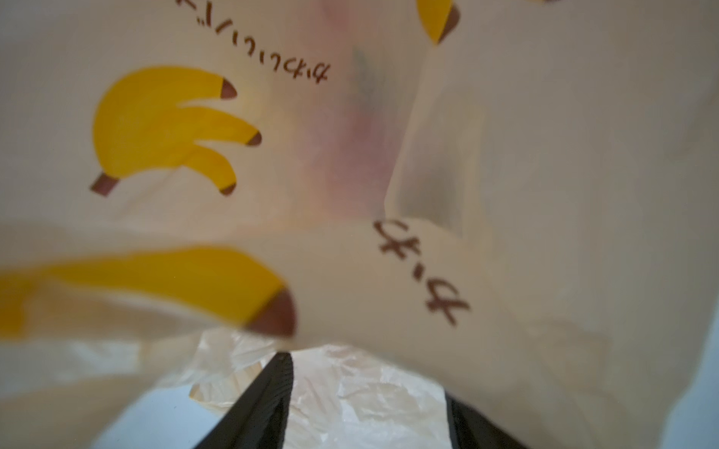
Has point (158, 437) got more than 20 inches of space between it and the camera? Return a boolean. False
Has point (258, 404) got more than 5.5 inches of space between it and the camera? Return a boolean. False
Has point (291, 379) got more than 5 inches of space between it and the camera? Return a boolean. False
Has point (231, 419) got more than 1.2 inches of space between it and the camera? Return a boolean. True
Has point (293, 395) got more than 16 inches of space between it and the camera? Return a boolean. False
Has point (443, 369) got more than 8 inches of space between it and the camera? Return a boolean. False
